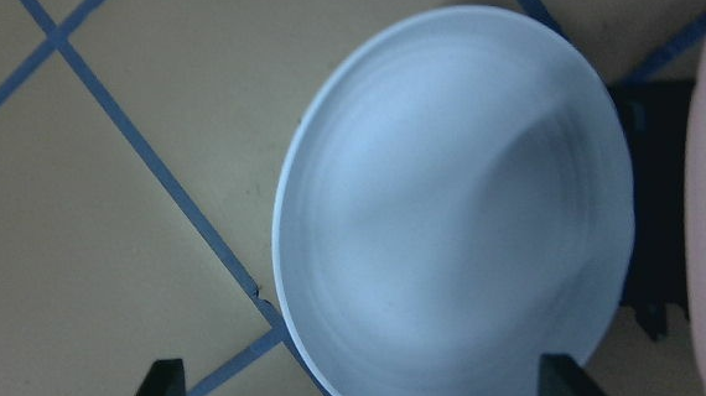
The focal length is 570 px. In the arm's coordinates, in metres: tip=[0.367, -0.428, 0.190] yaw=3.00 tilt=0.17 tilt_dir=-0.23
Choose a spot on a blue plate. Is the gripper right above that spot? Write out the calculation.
Blue plate: at (457, 223)
Going straight down, the gripper lands at: (386, 237)
Gap right in the image ≈ 0.038 m
Gap up in the image ≈ 0.007 m
Image right, in the arm's axes = (cos(yaw), sin(yaw)) = (cos(3.00), sin(3.00)) = (-0.990, 0.141)
Image up, in the arm's axes = (-sin(yaw), cos(yaw)) = (-0.141, -0.990)
Move = gap right × image right + gap up × image up = 0.038 × (-0.990, 0.141) + 0.007 × (-0.141, -0.990) = (-0.039, -0.002) m
New position = tip + move = (0.367, -0.428) + (-0.039, -0.002) = (0.328, -0.430) m
Length of the move = √((-0.039)² + (-0.002)²) = 0.039 m
Lined up (within 0.02 m)? 0.039 ≥ 0.02, so no
